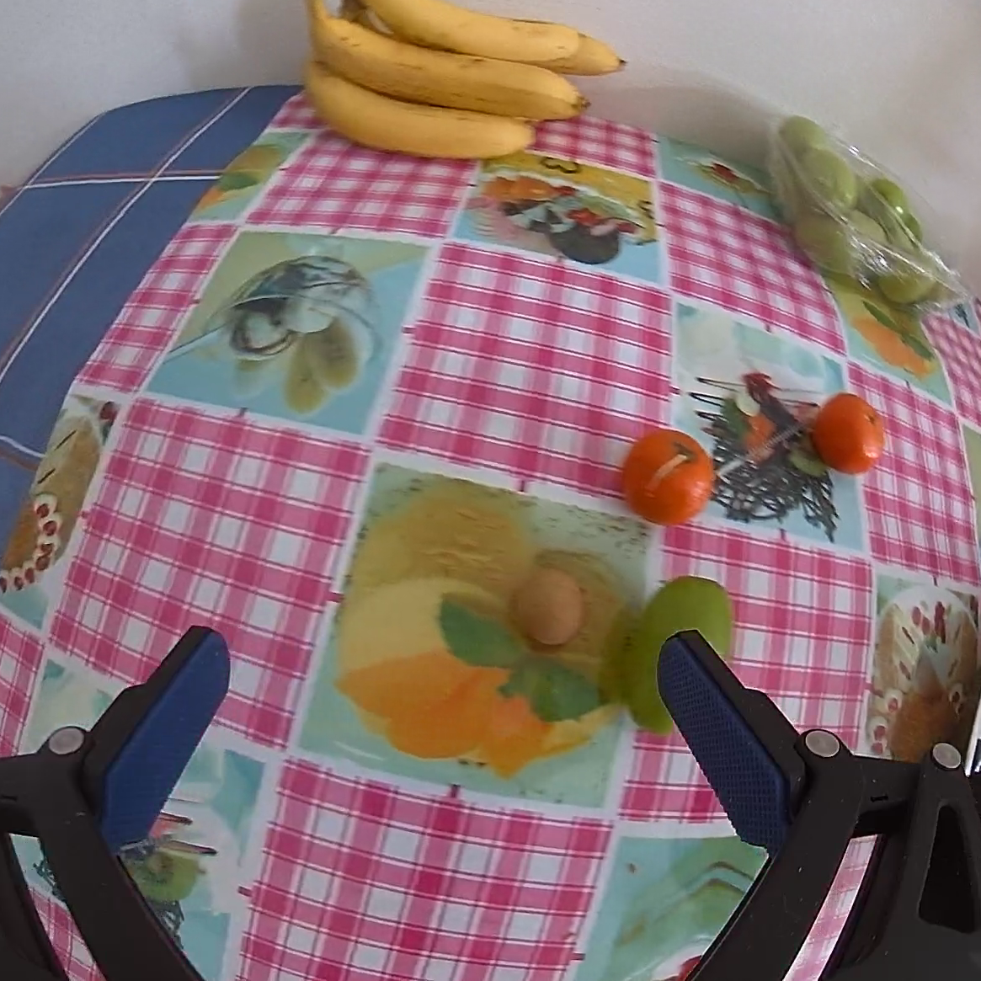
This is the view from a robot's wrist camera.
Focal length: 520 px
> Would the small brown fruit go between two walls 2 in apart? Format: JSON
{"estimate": true}
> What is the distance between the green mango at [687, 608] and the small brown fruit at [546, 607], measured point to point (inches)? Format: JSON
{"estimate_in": 1.9}
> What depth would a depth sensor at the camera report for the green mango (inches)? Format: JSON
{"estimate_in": 6.1}
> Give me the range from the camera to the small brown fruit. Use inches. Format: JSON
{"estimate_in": 6.5}
